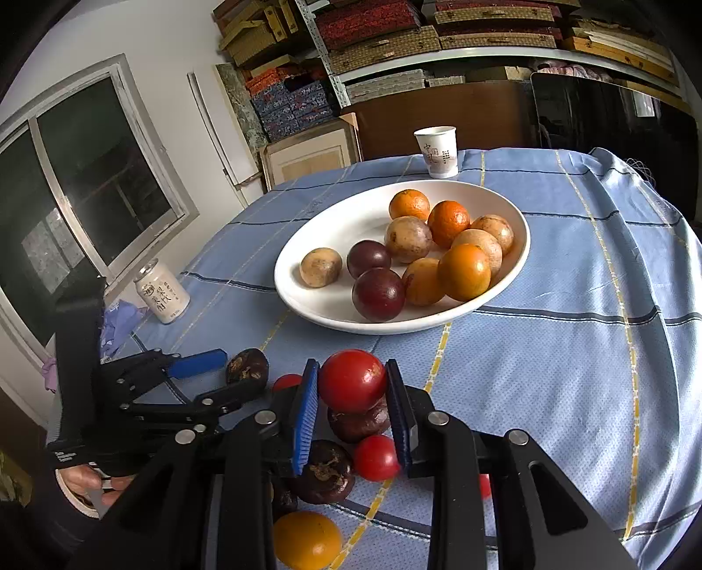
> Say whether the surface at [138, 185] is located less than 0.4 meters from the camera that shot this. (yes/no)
No.
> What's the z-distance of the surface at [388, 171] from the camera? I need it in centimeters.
Roughly 51.2 centimeters.
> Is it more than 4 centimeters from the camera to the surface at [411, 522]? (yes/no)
Yes.
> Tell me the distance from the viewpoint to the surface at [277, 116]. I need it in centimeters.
It's roughly 135.1 centimeters from the lens.
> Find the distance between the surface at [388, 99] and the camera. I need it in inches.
The surface at [388, 99] sits about 39.9 inches away.
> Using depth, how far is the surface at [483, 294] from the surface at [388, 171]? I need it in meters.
It's about 0.437 meters.
